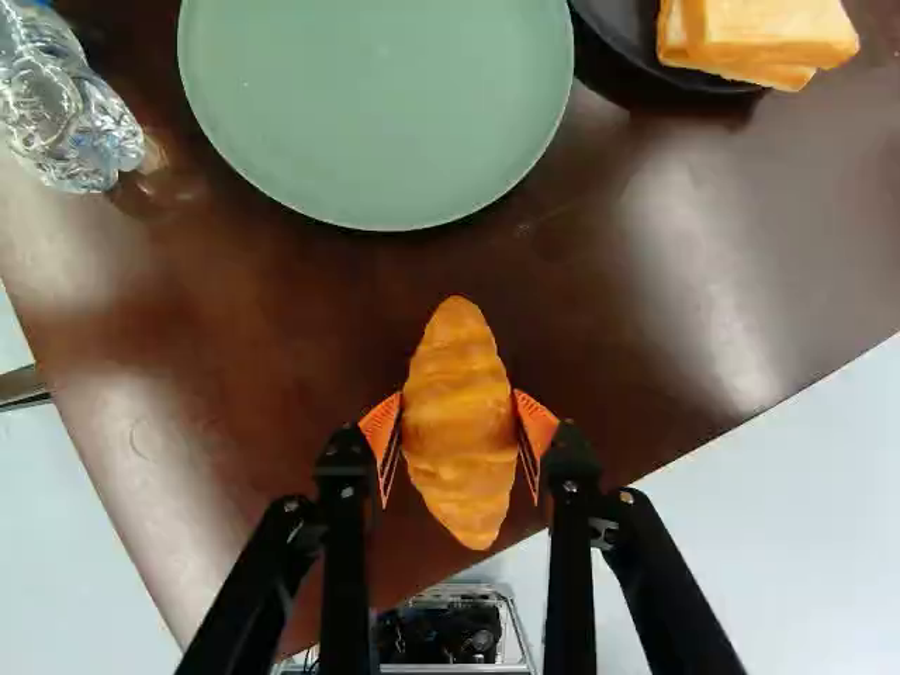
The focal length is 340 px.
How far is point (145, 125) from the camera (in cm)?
21.8
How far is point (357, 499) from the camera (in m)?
0.122
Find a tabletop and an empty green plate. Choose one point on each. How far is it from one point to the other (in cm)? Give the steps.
Tabletop: pixel (241, 311), depth ≈ 22.4 cm
Empty green plate: pixel (376, 113), depth ≈ 22.5 cm
Gap in the image plane ≈ 16.0 cm
Depth gap = 22.5 − 22.4 = 0.1 cm
Distance = √(gap in the image plane² + depth gap²) = √(16.0² + 0.1²) = 16.0 cm
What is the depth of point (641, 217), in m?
0.248
